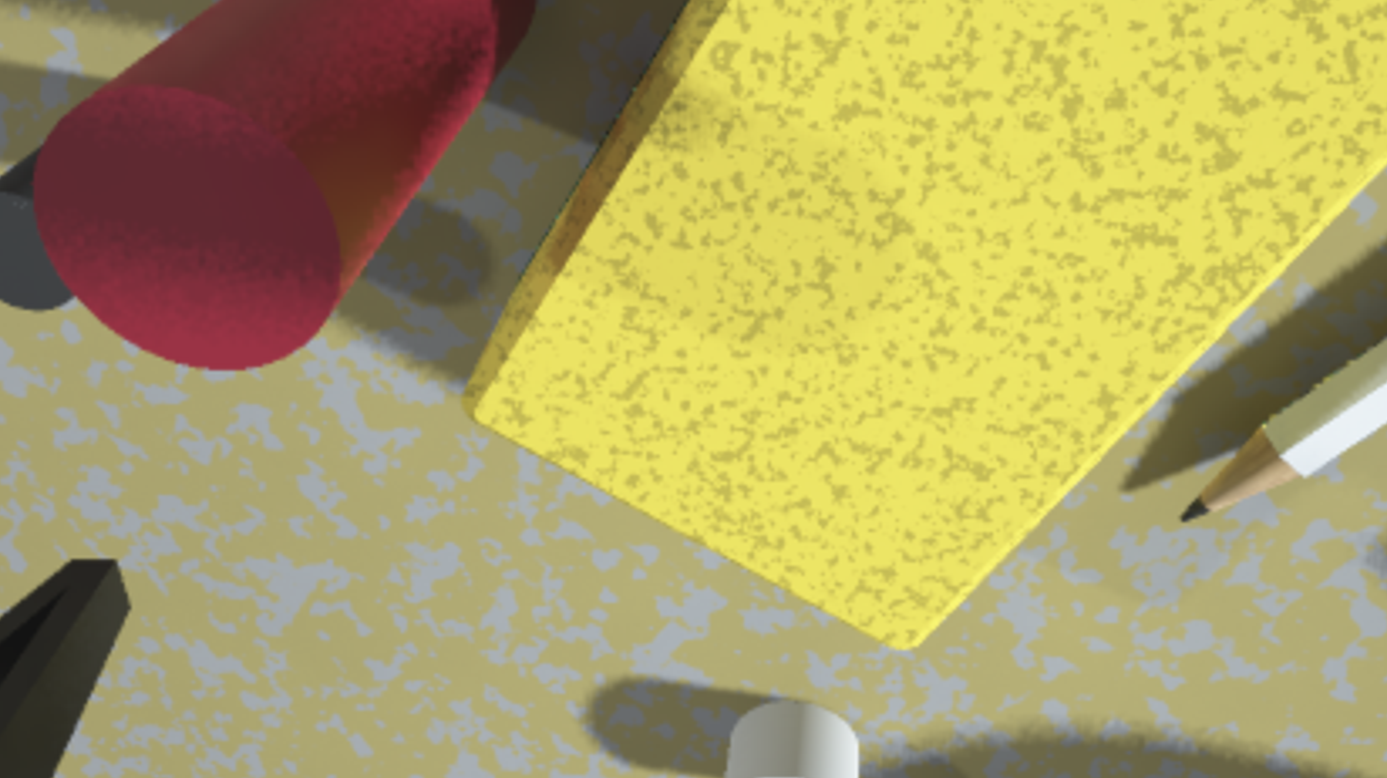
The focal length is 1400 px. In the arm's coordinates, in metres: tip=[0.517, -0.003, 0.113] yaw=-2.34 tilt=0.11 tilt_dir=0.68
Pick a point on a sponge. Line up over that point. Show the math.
Sponge: at (971, 146)
Going straight down, the gripper lands at: (896, 225)
Gap right in the picture ≈ 0.006 m
Gap up in the picture ≈ 0.008 m
Picture right, in the arm's axes = (cos(yaw), sin(yaw)) = (cos(-2.34), sin(-2.34)) = (-0.696, -0.718)
Picture up, in the arm's axes = (-sin(yaw), cos(yaw)) = (0.718, -0.696)
Move = gap right × picture right + gap up × picture up = 0.006 × (-0.696, -0.718) + 0.008 × (0.718, -0.696) = (0.002, -0.010) m
Target = tip + move = (0.517, -0.003) + (0.002, -0.010) = (0.519, -0.013) m
Length of the move = √(0.002² + (-0.010)²) = 0.010 m
Lined up already (within 0.02 m)? 0.010 < 0.02, so yes
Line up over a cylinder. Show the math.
Cylinder: at (284, 126)
Going straight down, the gripper lands at: (896, 225)
Gap right in the picture ≈ -0.045 m
Gap up in the picture ≈ 0.022 m
Picture right, in the arm's axes = (cos(yaw), sin(yaw)) = (cos(-2.34), sin(-2.34)) = (-0.696, -0.718)
Picture up, in the arm's axes = (-sin(yaw), cos(yaw)) = (0.718, -0.696)
Move = gap right × picture right + gap up × picture up = -0.045 × (-0.696, -0.718) + 0.022 × (0.718, -0.696) = (0.047, 0.017) m
Target = tip + move = (0.517, -0.003) + (0.047, 0.017) = (0.564, 0.014) m
Length of the move = √(0.047² + 0.017²) = 0.050 m
Lined up already (within 0.02 m)? 0.050 ≥ 0.02, so no
